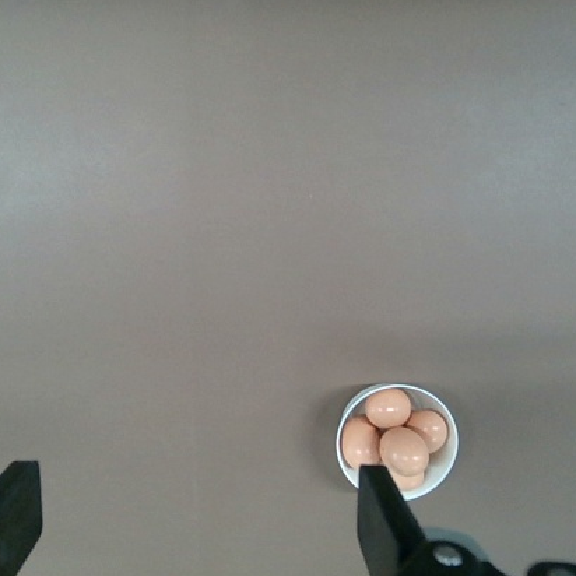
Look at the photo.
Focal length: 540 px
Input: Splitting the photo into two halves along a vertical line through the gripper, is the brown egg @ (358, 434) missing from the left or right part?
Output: left
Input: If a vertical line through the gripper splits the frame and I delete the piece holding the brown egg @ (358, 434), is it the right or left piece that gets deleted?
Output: right
